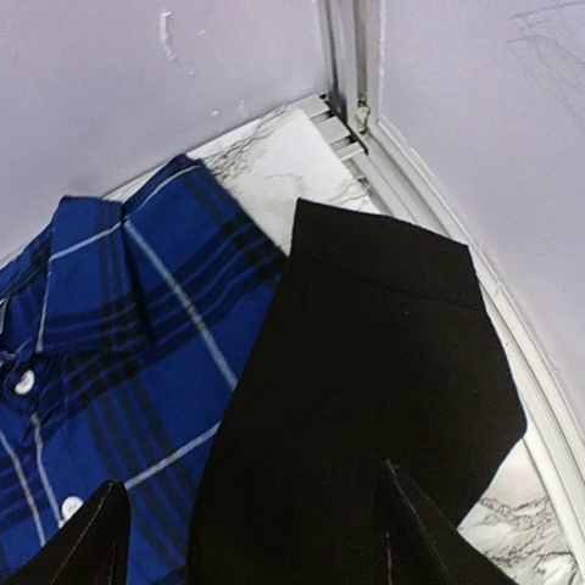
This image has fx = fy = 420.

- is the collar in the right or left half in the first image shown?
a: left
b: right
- a
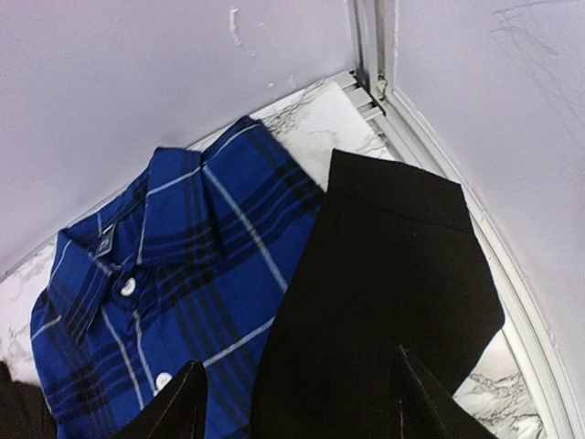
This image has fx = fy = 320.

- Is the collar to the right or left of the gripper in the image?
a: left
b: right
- a
